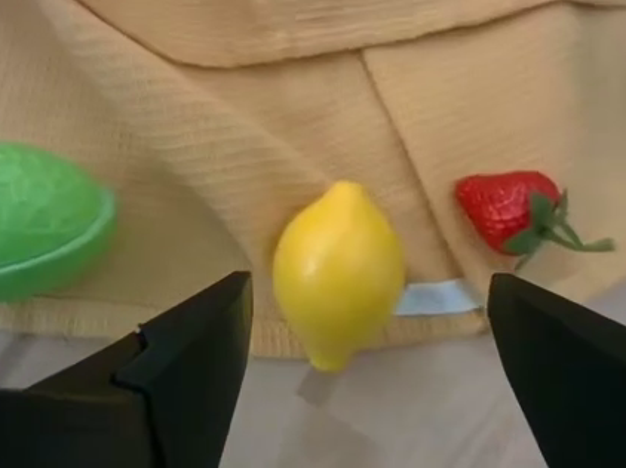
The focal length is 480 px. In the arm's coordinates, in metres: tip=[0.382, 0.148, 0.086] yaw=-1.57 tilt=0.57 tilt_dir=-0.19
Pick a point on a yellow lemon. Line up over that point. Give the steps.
Yellow lemon: pixel (340, 271)
Where the gripper would land: (346, 298)
Offset right in the image ~ -0.002 m
Offset up in the image ~ 0.009 m
Image right, in the arm's axes = (cos(yaw), sin(yaw)) = (cos(-1.57), sin(-1.57)) = (0.001, -1.000)
Image up, in the arm's axes = (-sin(yaw), cos(yaw)) = (1.000, 0.001)
Move = offset right * image right + offset up * image up = -0.002 * (0.001, -1.000) + 0.009 * (1.000, 0.001) = (0.009, 0.002) m
Target = tip + move = (0.382, 0.148) + (0.009, 0.002) = (0.391, 0.150) m
Length of the move = sqrt(0.009**2 + 0.002**2) = 0.009 m
Lined up already (within 0.02 m)? 0.009 < 0.02, so yes
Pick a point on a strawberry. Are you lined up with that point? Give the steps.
Strawberry: pixel (514, 203)
Where the gripper would land: (346, 298)
Offset right in the image ~ 0.060 m
Offset up in the image ~ 0.033 m
Image right, in the arm's axes = (cos(yaw), sin(yaw)) = (cos(-1.57), sin(-1.57)) = (0.001, -1.000)
Image up, in the arm's axes = (-sin(yaw), cos(yaw)) = (1.000, 0.001)
Move = offset right * image right + offset up * image up = 0.060 * (0.001, -1.000) + 0.033 * (1.000, 0.001) = (0.033, -0.060) m
Target = tip + move = (0.382, 0.148) + (0.033, -0.060) = (0.415, 0.088) m
Length of the move = sqrt(0.033**2 + (-0.060)**2) = 0.068 m
Lined up (within 0.02 m)? 0.068 >= 0.02, so no
